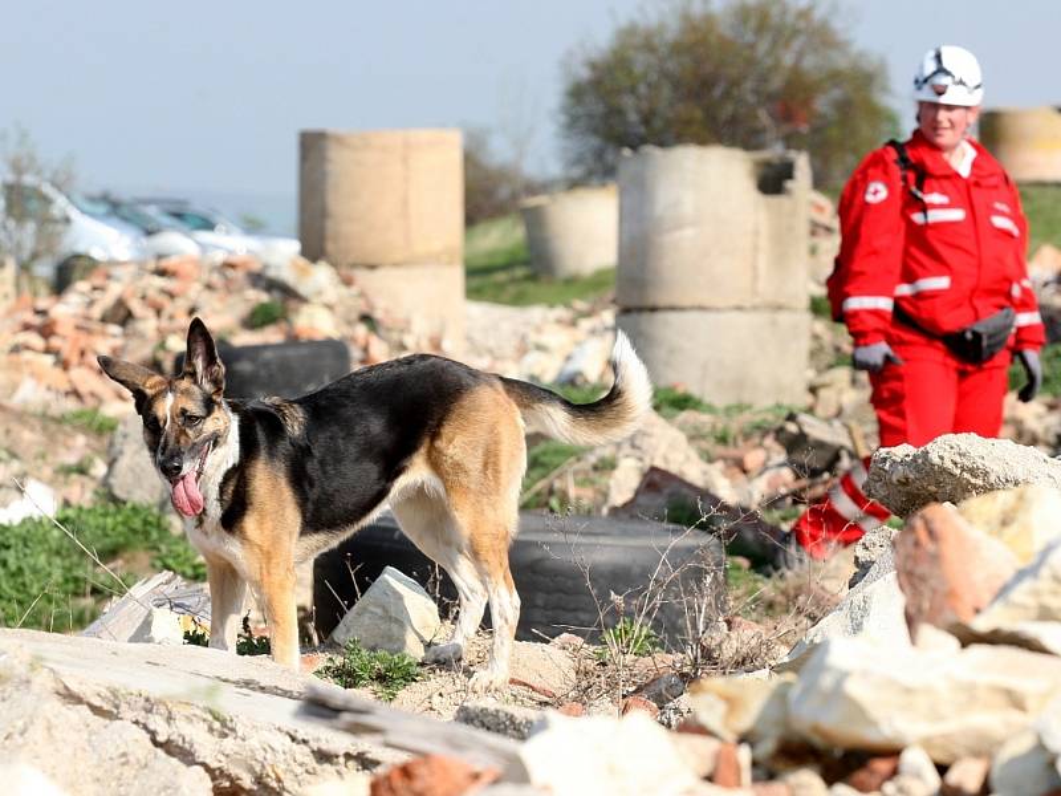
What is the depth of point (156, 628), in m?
12.03
